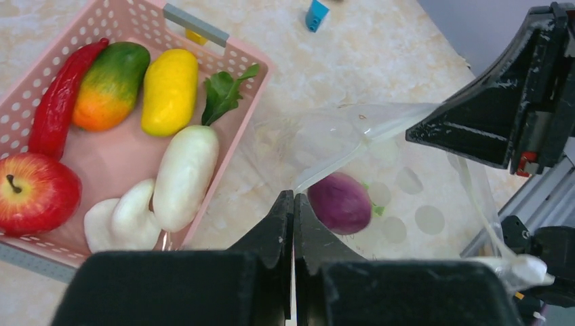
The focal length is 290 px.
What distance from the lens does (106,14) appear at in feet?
1.107

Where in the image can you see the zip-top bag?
(339, 139)

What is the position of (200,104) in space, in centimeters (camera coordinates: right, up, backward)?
(-12.7, 8.0, -40.3)

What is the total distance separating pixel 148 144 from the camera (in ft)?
1.209

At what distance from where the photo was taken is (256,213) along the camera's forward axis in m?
0.384

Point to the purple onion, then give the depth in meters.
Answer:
(339,202), 0.309 meters

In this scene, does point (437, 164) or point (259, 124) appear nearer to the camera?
point (259, 124)

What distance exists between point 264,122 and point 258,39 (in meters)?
0.142

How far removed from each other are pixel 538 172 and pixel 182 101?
0.342 meters

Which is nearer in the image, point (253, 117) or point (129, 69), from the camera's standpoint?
point (129, 69)

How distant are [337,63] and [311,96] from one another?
84 millimetres

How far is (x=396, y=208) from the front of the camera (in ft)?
1.457

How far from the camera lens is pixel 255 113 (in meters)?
0.424

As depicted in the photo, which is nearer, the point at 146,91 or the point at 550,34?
the point at 550,34

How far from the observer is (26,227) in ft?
0.856

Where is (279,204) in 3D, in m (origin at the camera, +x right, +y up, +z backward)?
(-0.006, -0.017, -0.123)

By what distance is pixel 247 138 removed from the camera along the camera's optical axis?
16.13 inches

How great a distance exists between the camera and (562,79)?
16.7 centimetres

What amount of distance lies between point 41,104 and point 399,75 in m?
0.515
